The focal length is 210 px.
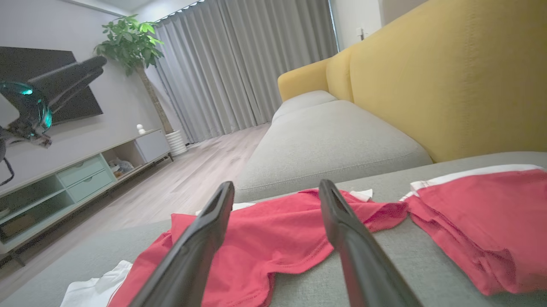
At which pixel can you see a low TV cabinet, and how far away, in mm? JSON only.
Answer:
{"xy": [81, 175], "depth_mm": 1804}

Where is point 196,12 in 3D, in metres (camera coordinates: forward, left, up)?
(3.146, 1.178, 2.425)

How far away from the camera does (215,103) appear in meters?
3.65

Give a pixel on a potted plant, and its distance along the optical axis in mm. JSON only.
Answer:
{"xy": [133, 42], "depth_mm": 2681}

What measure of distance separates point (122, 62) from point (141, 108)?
62.7cm

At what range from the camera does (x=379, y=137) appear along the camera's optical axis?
599 millimetres

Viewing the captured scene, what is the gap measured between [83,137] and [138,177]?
29.15 inches

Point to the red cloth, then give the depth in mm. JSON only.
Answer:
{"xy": [265, 238], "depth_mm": 251}

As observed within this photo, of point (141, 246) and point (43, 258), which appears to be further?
point (43, 258)

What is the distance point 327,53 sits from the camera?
3155mm

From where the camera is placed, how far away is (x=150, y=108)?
10.477 ft

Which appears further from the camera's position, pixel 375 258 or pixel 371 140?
pixel 371 140

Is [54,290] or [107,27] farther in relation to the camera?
[107,27]

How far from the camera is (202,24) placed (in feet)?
10.51

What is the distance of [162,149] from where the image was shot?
109.49 inches

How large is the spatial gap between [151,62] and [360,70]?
2.93m

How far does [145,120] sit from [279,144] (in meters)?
3.02

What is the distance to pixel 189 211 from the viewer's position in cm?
135.5

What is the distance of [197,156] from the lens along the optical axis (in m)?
2.84

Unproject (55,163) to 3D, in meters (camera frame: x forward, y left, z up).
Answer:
(1.893, 2.052, 0.069)
